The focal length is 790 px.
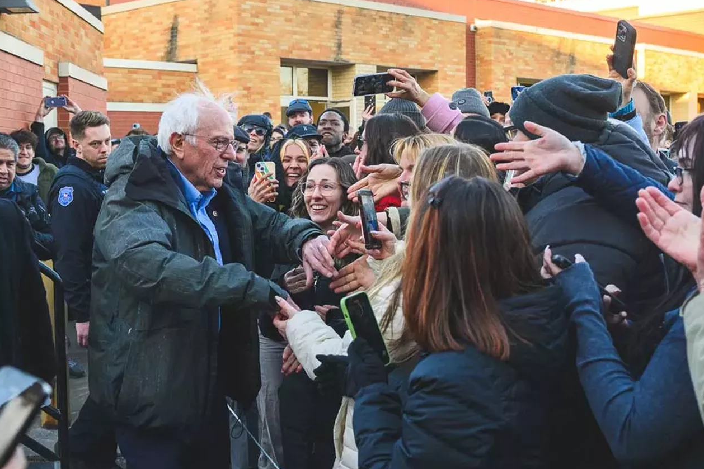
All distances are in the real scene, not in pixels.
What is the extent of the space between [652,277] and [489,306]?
0.80 meters

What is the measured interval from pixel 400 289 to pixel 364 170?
6.62 feet

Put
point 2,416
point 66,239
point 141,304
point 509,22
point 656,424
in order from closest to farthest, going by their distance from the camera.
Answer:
point 2,416 → point 656,424 → point 141,304 → point 66,239 → point 509,22

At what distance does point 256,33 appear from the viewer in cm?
1905

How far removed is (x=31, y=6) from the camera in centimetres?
987

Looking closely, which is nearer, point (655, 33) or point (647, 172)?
point (647, 172)

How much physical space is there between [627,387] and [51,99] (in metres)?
9.89

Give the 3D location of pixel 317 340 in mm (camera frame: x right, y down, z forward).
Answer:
(-137, 418, 3086)

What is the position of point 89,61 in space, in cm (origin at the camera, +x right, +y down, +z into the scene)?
(-472, -310, 1410)

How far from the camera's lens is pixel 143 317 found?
323 cm

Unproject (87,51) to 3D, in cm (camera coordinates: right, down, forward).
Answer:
(-470, -325, 1395)

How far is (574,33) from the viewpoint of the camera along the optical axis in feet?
86.0

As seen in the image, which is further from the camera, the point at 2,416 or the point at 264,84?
the point at 264,84

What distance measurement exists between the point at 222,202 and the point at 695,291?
231cm

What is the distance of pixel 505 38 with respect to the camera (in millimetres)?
24002

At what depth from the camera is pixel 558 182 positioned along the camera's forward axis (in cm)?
283

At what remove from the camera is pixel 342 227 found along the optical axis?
3555 mm

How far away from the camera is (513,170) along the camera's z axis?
104 inches

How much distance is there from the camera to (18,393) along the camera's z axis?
3.86ft

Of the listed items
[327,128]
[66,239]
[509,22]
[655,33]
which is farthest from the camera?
[655,33]

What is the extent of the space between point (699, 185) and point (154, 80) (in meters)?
18.1

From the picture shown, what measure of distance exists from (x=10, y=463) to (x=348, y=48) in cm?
2005

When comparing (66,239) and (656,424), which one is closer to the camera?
(656,424)
